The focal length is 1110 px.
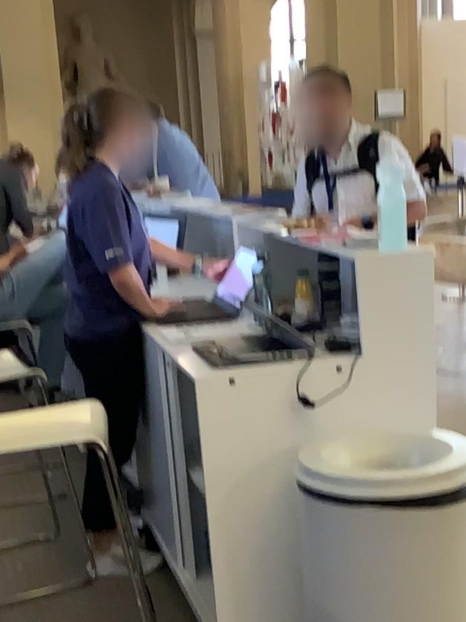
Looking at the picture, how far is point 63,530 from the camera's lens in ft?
13.9

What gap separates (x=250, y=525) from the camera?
291 centimetres

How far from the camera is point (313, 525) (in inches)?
102

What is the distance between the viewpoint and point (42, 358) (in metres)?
4.47

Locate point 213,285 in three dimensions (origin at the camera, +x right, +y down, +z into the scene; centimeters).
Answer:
(-6, -8, 368)

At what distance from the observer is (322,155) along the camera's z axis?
13.7 ft

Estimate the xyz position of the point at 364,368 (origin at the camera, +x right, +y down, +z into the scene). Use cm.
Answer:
(36, 16, 300)

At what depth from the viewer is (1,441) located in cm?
300

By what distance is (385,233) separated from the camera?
9.92 ft

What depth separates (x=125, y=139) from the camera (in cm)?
368

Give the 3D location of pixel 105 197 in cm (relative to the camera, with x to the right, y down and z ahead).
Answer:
(-40, -35, 352)

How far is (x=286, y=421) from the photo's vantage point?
2.94 meters
